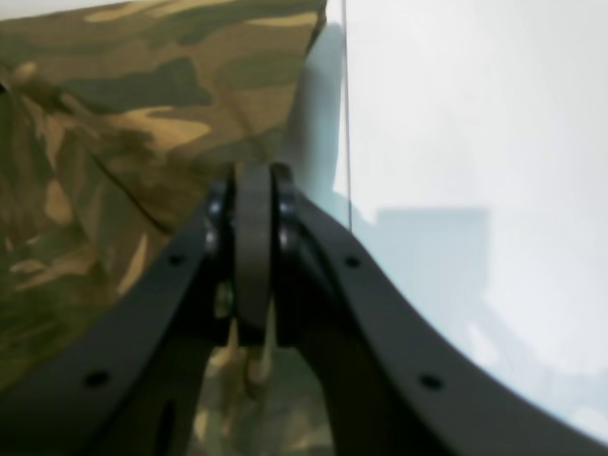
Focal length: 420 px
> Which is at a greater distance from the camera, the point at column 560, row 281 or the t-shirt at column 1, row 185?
t-shirt at column 1, row 185
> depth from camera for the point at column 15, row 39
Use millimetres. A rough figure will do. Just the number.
175
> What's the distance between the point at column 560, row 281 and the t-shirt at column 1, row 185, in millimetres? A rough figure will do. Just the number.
262
